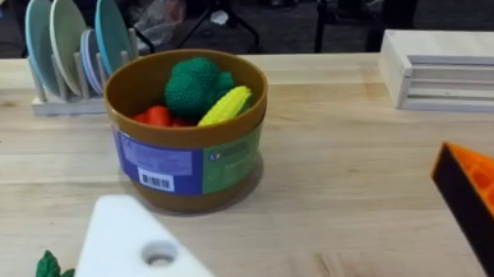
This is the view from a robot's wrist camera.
Q1. Checking: how far is the bucket seen at (x=189, y=165) from my camera right now?
A) 592 millimeters B) 365 millimeters C) 226 millimeters D) 139 millimeters
A1. B) 365 millimeters

Q2. The bucket seen at (x=189, y=165): how wide?
A) 213 millimeters B) 384 millimeters C) 118 millimeters
A2. C) 118 millimeters

